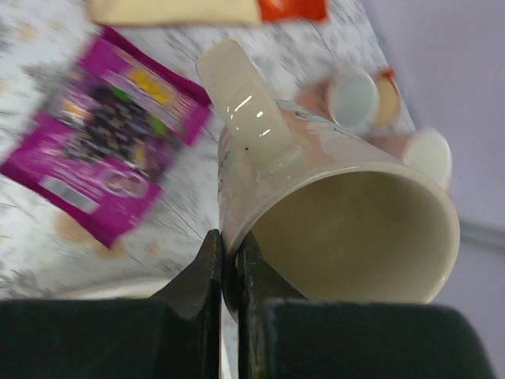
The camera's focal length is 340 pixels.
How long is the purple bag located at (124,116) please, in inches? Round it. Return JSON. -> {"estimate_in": 6}
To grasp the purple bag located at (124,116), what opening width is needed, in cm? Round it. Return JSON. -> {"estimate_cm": 11}
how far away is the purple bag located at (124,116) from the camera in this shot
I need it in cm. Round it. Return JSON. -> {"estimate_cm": 30}
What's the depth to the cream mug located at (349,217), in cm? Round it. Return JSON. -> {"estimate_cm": 18}
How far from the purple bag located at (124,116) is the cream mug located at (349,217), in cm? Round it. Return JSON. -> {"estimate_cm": 21}
